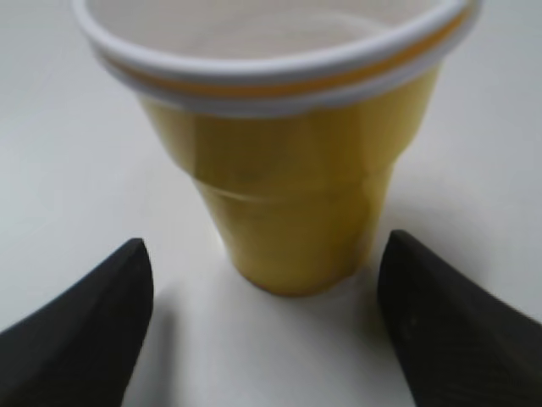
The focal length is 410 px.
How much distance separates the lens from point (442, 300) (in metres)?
0.089

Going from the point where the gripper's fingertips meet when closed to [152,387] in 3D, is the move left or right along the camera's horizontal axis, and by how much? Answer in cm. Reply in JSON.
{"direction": "left", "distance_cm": 3.2}

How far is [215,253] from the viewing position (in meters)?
0.141

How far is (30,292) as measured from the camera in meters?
0.138

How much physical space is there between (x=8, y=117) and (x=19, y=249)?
0.272 ft

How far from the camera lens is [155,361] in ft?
0.394

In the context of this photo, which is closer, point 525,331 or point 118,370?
point 525,331

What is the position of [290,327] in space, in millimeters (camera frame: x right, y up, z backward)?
(5, -41, -123)

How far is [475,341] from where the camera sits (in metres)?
0.075

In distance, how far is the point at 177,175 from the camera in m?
0.165

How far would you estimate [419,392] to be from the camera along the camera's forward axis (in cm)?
9.9

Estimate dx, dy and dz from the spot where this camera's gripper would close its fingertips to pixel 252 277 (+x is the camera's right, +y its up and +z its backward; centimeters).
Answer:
(-0.5, -0.2, -0.6)

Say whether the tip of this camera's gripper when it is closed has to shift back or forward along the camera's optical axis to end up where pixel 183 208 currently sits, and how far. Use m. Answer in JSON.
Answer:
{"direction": "forward", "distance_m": 0.033}

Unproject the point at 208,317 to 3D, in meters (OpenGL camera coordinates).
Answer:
(-0.020, -0.040, -0.127)

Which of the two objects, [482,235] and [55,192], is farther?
[55,192]

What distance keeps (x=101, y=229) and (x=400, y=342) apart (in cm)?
10.8

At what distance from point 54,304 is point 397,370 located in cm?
8.6

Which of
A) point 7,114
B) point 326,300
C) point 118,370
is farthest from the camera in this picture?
point 7,114

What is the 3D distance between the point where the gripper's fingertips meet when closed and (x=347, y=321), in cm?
2.7

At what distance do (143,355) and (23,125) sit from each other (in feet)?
0.433

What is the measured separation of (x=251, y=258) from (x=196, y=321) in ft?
0.099

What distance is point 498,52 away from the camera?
18.6cm

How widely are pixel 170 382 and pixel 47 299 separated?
5.2cm

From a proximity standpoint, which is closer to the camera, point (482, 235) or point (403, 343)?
point (403, 343)

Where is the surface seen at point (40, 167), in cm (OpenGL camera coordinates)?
(-9.8, 0.9, -17.6)

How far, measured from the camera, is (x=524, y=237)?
13.0 cm

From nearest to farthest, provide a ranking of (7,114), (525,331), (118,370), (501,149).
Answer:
(525,331)
(118,370)
(501,149)
(7,114)
